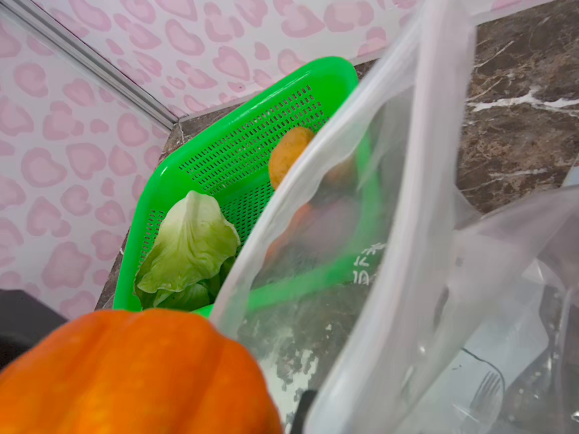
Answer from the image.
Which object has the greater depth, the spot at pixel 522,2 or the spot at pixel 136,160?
spot at pixel 136,160

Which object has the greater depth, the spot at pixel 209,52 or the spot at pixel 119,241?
spot at pixel 119,241

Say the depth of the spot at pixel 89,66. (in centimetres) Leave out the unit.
74.4

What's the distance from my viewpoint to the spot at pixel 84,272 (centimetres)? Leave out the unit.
75.5

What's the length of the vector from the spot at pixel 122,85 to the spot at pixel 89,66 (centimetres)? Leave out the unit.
6.5

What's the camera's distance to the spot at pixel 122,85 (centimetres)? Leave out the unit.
78.6

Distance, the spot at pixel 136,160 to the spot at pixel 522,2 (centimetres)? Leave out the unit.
78.8

